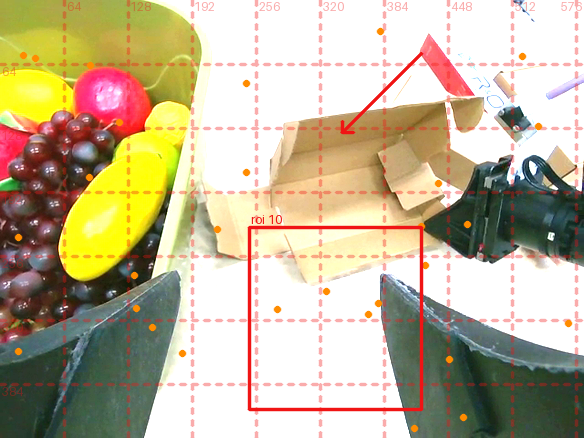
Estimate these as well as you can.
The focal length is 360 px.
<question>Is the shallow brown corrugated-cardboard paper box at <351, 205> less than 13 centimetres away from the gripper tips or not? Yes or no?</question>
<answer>no</answer>
